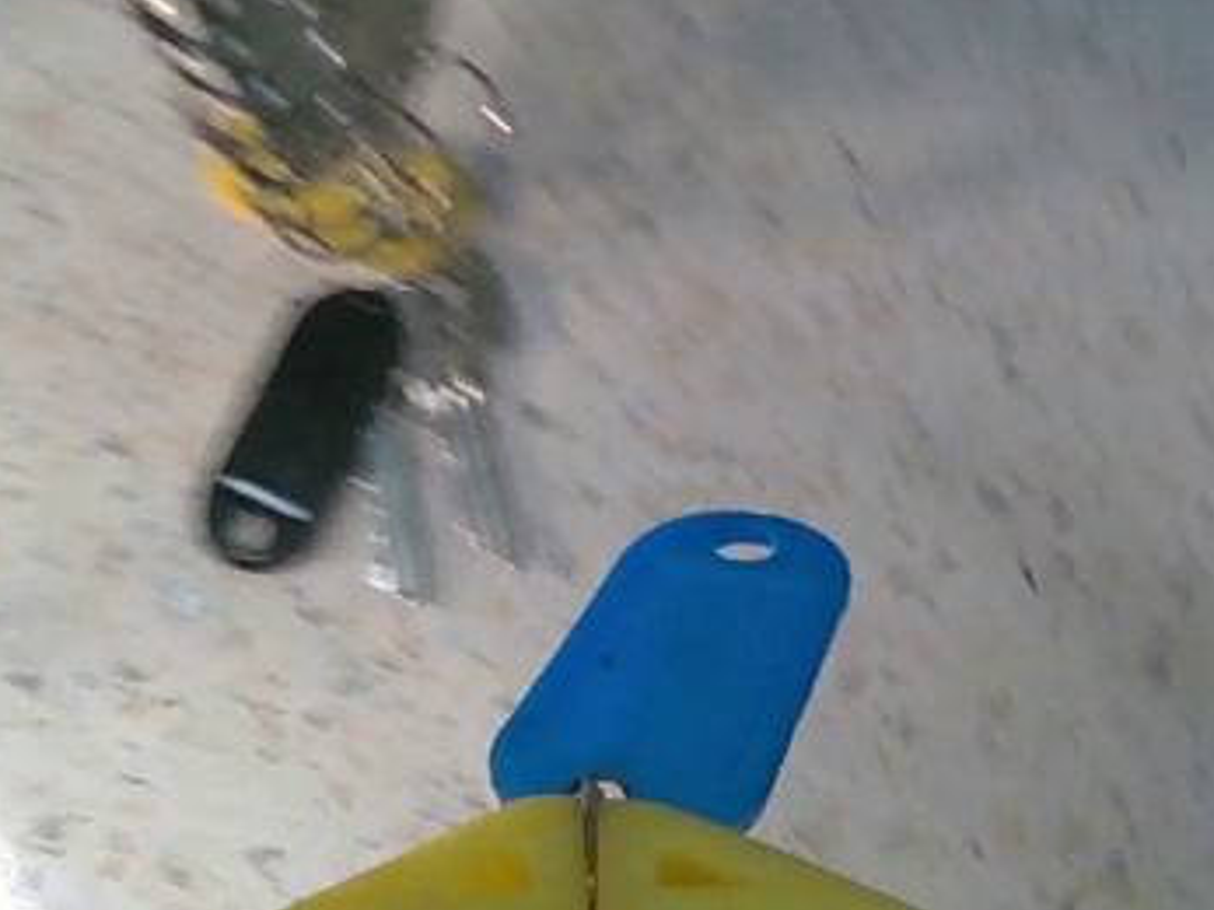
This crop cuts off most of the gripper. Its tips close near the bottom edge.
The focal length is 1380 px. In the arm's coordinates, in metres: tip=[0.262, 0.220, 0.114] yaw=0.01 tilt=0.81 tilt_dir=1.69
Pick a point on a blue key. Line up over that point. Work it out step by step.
Blue key: pixel (673, 659)
Going straight down, the gripper lands at: (688, 863)
Gap right in the picture ~ 0.005 m
Gap up in the picture ~ 0.017 m
Picture right, in the arm's axes = (cos(yaw), sin(yaw)) = (cos(0.01), sin(0.01)) = (1.000, 0.010)
Picture up, in the arm's axes = (-sin(yaw), cos(yaw)) = (-0.010, 1.000)
Move = gap right * picture right + gap up * picture up = 0.005 * (1.000, 0.010) + 0.017 * (-0.010, 1.000) = (0.005, 0.017) m
Target = tip + move = (0.262, 0.220) + (0.005, 0.017) = (0.267, 0.237) m
Length of the move = sqrt(0.005**2 + 0.017**2) = 0.018 m
Already lined up (within 0.02 m)? 0.018 < 0.02, so yes
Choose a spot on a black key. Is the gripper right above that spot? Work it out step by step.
Black key: pixel (302, 428)
Going straight down, the gripper lands at: (688, 863)
Gap right in the picture ~ -0.058 m
Gap up in the picture ~ 0.066 m
Picture right, in the arm's axes = (cos(yaw), sin(yaw)) = (cos(0.01), sin(0.01)) = (1.000, 0.010)
Picture up, in the arm's axes = (-sin(yaw), cos(yaw)) = (-0.010, 1.000)
Move = gap right * picture right + gap up * picture up = -0.058 * (1.000, 0.010) + 0.066 * (-0.010, 1.000) = (-0.059, 0.065) m
Target = tip + move = (0.262, 0.220) + (-0.059, 0.065) = (0.203, 0.285) m
Length of the move = sqrt((-0.059)**2 + 0.065**2) = 0.088 m
Lined up (within 0.02 m)? 0.088 >= 0.02, so no
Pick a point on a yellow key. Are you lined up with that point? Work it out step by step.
Yellow key: pixel (327, 194)
Going straight down, the gripper lands at: (688, 863)
Gap right in the picture ~ -0.046 m
Gap up in the picture ~ 0.091 m
Picture right, in the arm's axes = (cos(yaw), sin(yaw)) = (cos(0.01), sin(0.01)) = (1.000, 0.010)
Picture up, in the arm's axes = (-sin(yaw), cos(yaw)) = (-0.010, 1.000)
Move = gap right * picture right + gap up * picture up = -0.046 * (1.000, 0.010) + 0.091 * (-0.010, 1.000) = (-0.047, 0.091) m
Target = tip + move = (0.262, 0.220) + (-0.047, 0.091) = (0.215, 0.311) m
Length of the move = sqrt((-0.047)**2 + 0.091**2) = 0.102 m
Lined up (within 0.02 m)? 0.102 >= 0.02, so no
